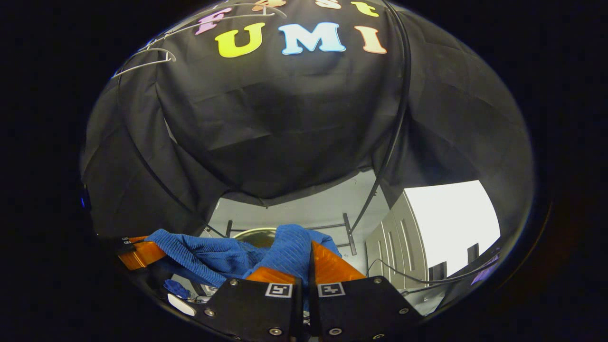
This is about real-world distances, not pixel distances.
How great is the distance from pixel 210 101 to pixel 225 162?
459 millimetres

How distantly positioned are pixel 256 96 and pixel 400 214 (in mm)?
919

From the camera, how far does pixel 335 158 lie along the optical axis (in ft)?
3.449

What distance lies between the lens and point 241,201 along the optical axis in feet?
3.447

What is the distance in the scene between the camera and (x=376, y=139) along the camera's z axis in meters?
1.026

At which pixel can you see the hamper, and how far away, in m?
(254,232), 0.489 m

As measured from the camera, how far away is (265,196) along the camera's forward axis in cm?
110.3

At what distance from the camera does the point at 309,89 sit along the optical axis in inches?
27.62

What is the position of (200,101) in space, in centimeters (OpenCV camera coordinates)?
(-62.1, -49.3, 64.1)

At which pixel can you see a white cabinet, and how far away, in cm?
(427, 228), 31.1 cm

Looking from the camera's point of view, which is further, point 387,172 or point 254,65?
point 387,172

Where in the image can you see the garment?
(213, 254)

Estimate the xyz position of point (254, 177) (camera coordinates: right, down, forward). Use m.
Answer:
(-0.347, 0.024, 1.008)

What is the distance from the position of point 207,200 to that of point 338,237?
98.9cm

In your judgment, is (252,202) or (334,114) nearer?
(334,114)

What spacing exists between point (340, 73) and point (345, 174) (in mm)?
849

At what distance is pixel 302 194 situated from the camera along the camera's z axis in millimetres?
1096

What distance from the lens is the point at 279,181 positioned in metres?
1.050

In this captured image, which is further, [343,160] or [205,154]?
[343,160]

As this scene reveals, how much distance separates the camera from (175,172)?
0.747 m
